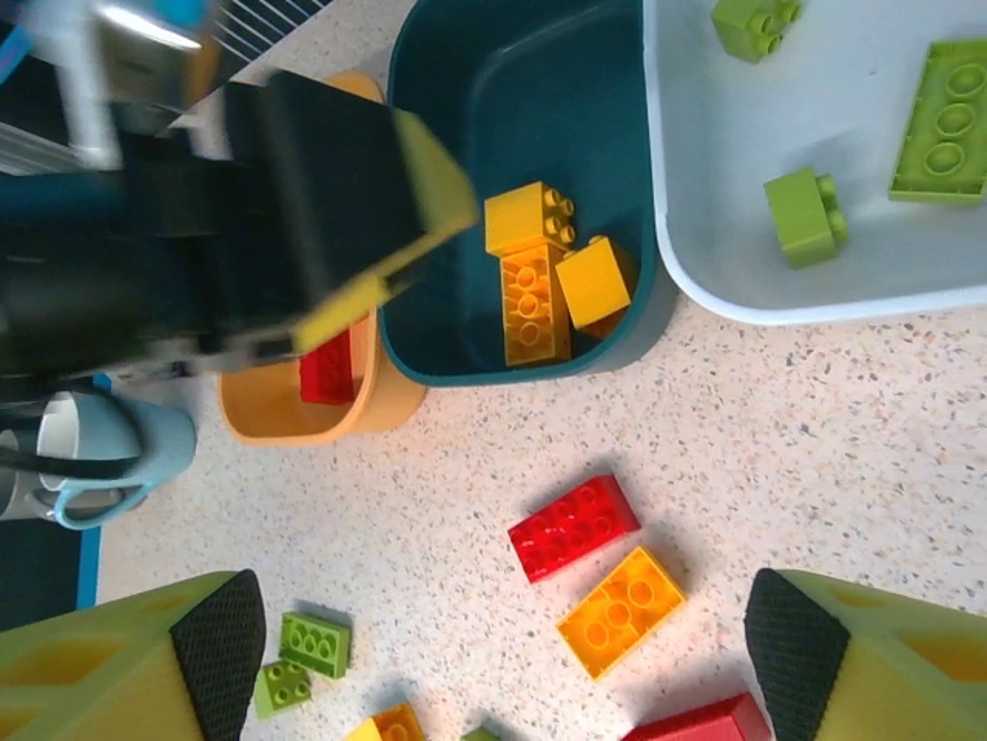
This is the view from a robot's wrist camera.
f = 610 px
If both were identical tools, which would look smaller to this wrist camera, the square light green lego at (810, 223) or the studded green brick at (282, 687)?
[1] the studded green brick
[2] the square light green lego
1
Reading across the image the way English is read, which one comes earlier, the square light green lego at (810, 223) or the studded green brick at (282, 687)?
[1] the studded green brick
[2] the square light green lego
1
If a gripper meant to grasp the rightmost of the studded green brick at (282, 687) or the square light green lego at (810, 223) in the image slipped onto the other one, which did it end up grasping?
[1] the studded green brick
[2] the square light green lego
1
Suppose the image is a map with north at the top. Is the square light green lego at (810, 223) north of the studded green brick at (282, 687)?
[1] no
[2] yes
2
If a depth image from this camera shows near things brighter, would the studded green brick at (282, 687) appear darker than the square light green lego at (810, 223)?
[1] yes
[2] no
1
